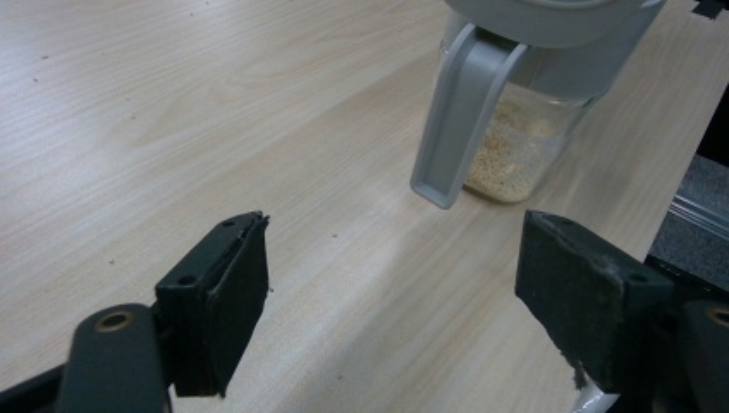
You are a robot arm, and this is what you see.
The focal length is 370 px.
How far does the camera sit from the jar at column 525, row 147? In camera coordinates, the jar at column 525, row 147 has a depth of 6.6 inches.
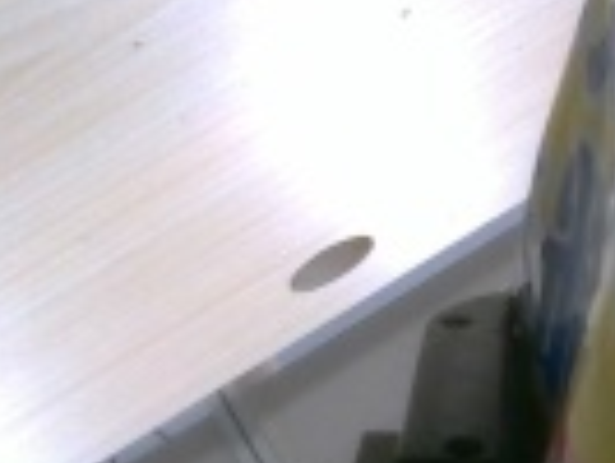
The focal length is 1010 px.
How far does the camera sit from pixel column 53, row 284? In camera coordinates, pixel column 53, row 284 has a depth of 16.4 inches.
